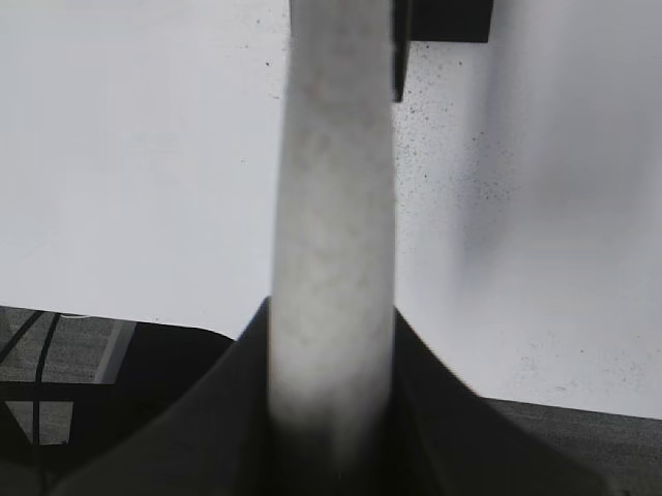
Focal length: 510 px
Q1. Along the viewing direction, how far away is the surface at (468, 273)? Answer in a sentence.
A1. The camera is separated from the surface at (468, 273) by 0.250 m.

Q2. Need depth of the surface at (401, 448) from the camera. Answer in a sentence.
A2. Measured from the camera, the surface at (401, 448) is 0.072 m away.

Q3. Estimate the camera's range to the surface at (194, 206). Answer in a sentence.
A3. Relative to the camera, the surface at (194, 206) sits at a depth of 0.256 m.

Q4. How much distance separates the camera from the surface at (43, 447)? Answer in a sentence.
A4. The surface at (43, 447) sits 0.493 m from the camera.

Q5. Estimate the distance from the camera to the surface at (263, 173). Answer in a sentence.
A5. The depth at the surface at (263, 173) is 0.242 m.

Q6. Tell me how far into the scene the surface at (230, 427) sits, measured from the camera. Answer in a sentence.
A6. Measured from the camera, the surface at (230, 427) is 0.069 m away.

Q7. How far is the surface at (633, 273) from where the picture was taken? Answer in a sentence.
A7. In this image, the depth of the surface at (633, 273) is roughly 0.237 m.

